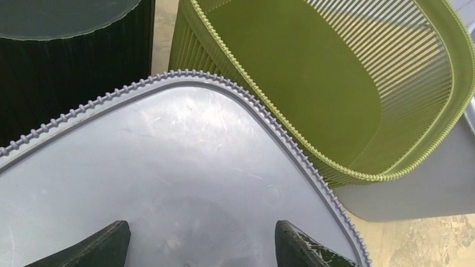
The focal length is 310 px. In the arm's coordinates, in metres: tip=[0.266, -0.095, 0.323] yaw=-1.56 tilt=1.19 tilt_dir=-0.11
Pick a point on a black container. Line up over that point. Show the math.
Black container: pixel (27, 57)
Where the gripper would land: (195, 230)
Offset right in the picture ≈ -0.107 m
Offset up in the picture ≈ 0.112 m
Picture right, in the arm's axes = (cos(yaw), sin(yaw)) = (cos(-1.56), sin(-1.56)) = (0.011, -1.000)
Picture up, in the arm's axes = (-sin(yaw), cos(yaw)) = (1.000, 0.011)
Move = offset right × picture right + offset up × picture up = -0.107 × (0.011, -1.000) + 0.112 × (1.000, 0.011) = (0.111, 0.108) m
New position = tip + move = (0.266, -0.095) + (0.111, 0.108) = (0.377, 0.013) m
Distance to move = √(0.111² + 0.108²) = 0.155 m
Lined up already (within 0.02 m)? 0.155 ≥ 0.02, so no
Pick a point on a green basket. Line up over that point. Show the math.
Green basket: pixel (359, 67)
Where the gripper would land: (195, 230)
Offset right in the picture ≈ 0.227 m
Offset up in the picture ≈ 0.230 m
Picture right, in the arm's axes = (cos(yaw), sin(yaw)) = (cos(-1.56), sin(-1.56)) = (0.011, -1.000)
Picture up, in the arm's axes = (-sin(yaw), cos(yaw)) = (1.000, 0.011)
Move = offset right × picture right + offset up × picture up = 0.227 × (0.011, -1.000) + 0.230 × (1.000, 0.011) = (0.232, -0.224) m
New position = tip + move = (0.266, -0.095) + (0.232, -0.224) = (0.498, -0.319) m
Distance to move = √(0.232² + (-0.224)²) = 0.322 m
Lined up already (within 0.02 m)? 0.322 ≥ 0.02, so no
